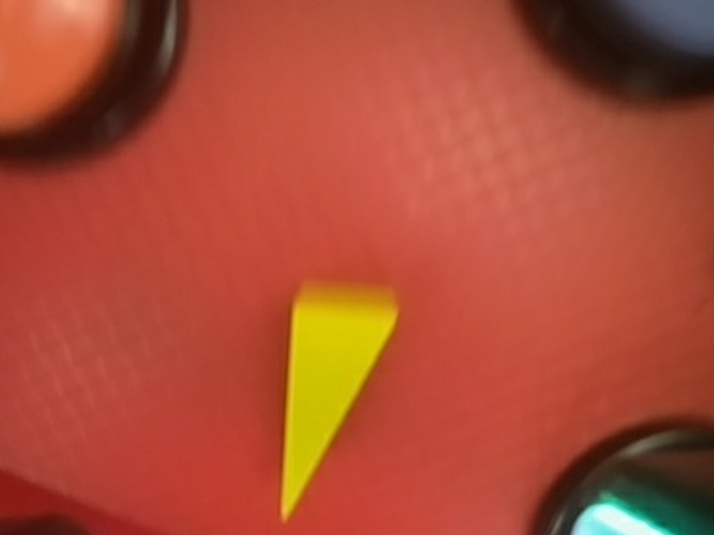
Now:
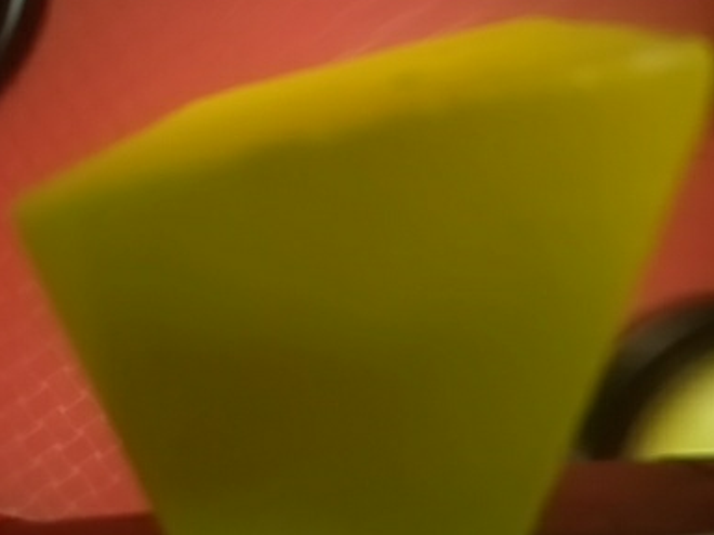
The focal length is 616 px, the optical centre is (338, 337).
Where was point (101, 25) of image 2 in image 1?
[223, 105]
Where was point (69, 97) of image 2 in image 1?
[184, 160]
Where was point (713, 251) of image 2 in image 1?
[700, 387]
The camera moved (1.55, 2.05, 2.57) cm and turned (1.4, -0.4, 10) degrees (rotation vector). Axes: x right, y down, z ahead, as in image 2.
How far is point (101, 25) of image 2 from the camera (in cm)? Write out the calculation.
Same point in image 1: (223, 105)
Lens distortion: too large to triangulate
Depth by eye ≈ 13.7 cm
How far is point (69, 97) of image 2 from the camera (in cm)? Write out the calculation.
Same point in image 1: (184, 160)
Lens distortion: small
Corrected for the turn = (184, 160) rotated by (-1.4, 0.4, -10) degrees = (163, 205)
Shift in y = 205 - 97 = 108 px
Pixels from centre = 205 - 337 = -132 px
Depth = (focal length · move down - pixels from centre · move ahead) / shift = (616 · 2.05 - (-132) · 2.57) / 108 = (1262.8 - (-339.24)) / 108 = 1602.04 / 108 = 14.8 cm
